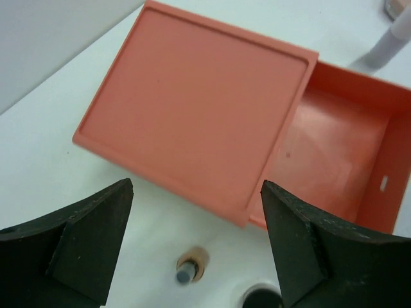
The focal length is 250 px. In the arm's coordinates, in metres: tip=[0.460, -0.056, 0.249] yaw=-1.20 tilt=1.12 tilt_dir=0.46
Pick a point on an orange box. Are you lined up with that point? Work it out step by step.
Orange box: pixel (193, 123)
Going straight down, the gripper lands at: (218, 196)
Gap right in the picture: about -0.023 m
Gap up in the picture: about 0.076 m
Picture right, in the arm's axes = (cos(yaw), sin(yaw)) = (cos(-1.20), sin(-1.20)) = (0.362, -0.932)
Picture up, in the arm's axes = (-sin(yaw), cos(yaw)) = (0.932, 0.362)
Move = gap right * picture right + gap up * picture up = -0.023 * (0.362, -0.932) + 0.076 * (0.932, 0.362) = (0.063, 0.049) m
Target = tip + move = (0.460, -0.056) + (0.063, 0.049) = (0.523, -0.007) m
Length of the move = sqrt(0.063^2 + 0.049^2) = 0.080 m
Lined up (within 0.02 m)? 0.080 >= 0.02, so no
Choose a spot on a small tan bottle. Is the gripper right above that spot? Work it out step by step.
Small tan bottle: pixel (191, 266)
Going straight down, the gripper lands at: (218, 196)
Gap right in the picture: about -0.042 m
Gap up in the picture: about -0.073 m
Picture right, in the arm's axes = (cos(yaw), sin(yaw)) = (cos(-1.20), sin(-1.20)) = (0.362, -0.932)
Picture up, in the arm's axes = (-sin(yaw), cos(yaw)) = (0.932, 0.362)
Move = gap right * picture right + gap up * picture up = -0.042 * (0.362, -0.932) + (-0.073) * (0.932, 0.362) = (-0.083, 0.013) m
Target = tip + move = (0.460, -0.056) + (-0.083, 0.013) = (0.377, -0.043) m
Length of the move = sqrt((-0.083)^2 + 0.013^2) = 0.084 m
Lined up (within 0.02 m)? 0.084 >= 0.02, so no
